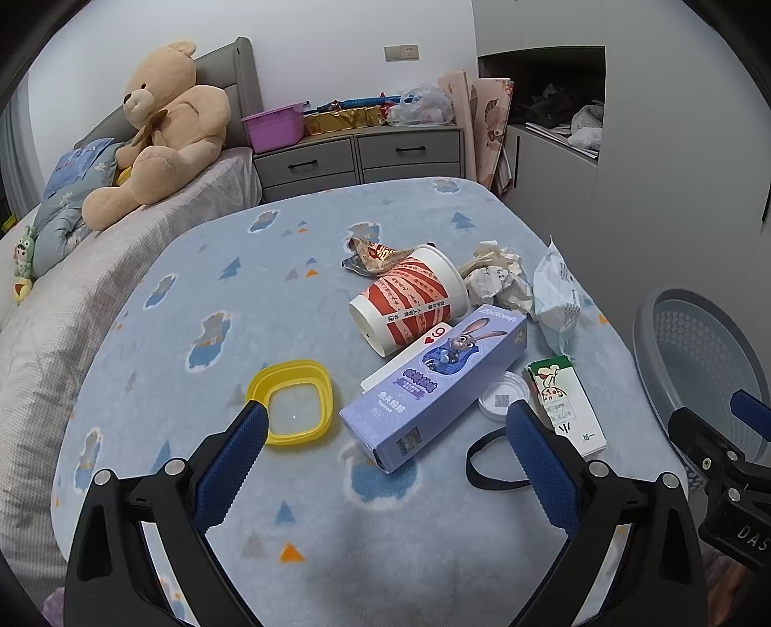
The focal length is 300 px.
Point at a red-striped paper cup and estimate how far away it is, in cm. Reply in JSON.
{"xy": [410, 302], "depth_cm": 22.0}
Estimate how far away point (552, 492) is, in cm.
6.8
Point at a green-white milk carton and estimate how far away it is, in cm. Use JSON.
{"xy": [566, 401], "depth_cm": 17.2}
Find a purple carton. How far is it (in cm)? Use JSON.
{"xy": [434, 386], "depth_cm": 18.1}
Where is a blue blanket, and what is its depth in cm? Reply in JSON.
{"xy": [241, 299], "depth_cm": 33.1}
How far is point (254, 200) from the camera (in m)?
1.067
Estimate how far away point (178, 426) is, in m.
0.214
